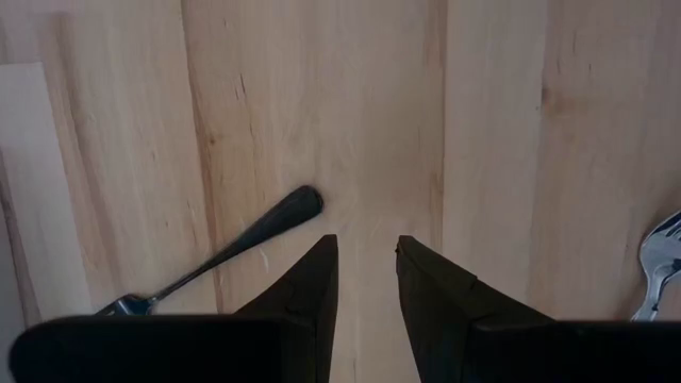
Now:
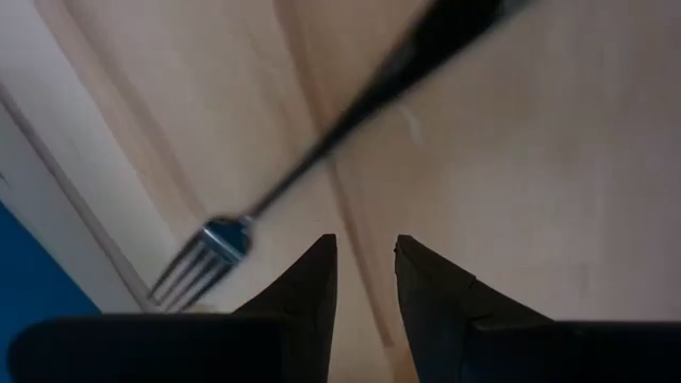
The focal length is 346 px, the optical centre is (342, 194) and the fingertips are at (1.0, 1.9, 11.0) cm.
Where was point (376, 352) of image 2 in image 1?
out of view
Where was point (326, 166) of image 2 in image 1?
[213, 273]
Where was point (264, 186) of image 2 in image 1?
[171, 279]
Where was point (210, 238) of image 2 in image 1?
[120, 308]
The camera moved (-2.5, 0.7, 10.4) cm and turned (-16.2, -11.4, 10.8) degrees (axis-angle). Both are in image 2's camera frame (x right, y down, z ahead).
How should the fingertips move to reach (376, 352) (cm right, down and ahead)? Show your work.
Same point in image 1: out of view, so can't triangulate
Estimated depth ≈ 18.1 cm
Right of the camera = (x - centre x) · depth / focal length = (376 - 342) · 18.1 / 346 = 1.8 cm
Down from the camera = (y - centre y) · depth / focal length = (352 - 194) · 18.1 / 346 = 8.3 cm
From the fingertips = (right, down, depth) - fingertips = (1.8, 8.3, 18.1) - (1.0, 1.9, 11.0) = (0.8, 6.4, 7.1) cm
Would closing now pinch that exact spot? no
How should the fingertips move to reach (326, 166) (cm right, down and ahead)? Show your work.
Same point in image 1: (213, 273)
Lens distortion: small
Corrected for the turn = (213, 273) rotated by (16.2, 11.4, -10.8) degrees = (296, 187)
Parallax in x = 296 - 326 = -30 px
Pixels from centre = 296 - 342 = -46 px
Depth = (focal length · move right - pixels from centre · move ahead) / parallax = (346 · (-2.5) - (-46) · 10.4) / (-30) = (-865 - (-478.4)) / (-30) = -386.6 / (-30) = 12.9 cm
Right of the camera = (x - centre x) · depth / focal length = (326 - 342) · 12.9 / 346 = -0.6 cm
Down from the camera = (y - centre y) · depth / focal length = (166 - 194) · 12.9 / 346 = -1.0 cm
From the fingertips = (right, down, depth) - fingertips = (-0.6, -1.0, 12.9) - (1.0, 1.9, 11.0) = (-1.6, -2.9, 1.9) cm
Would closing now pinch that exact spot? no
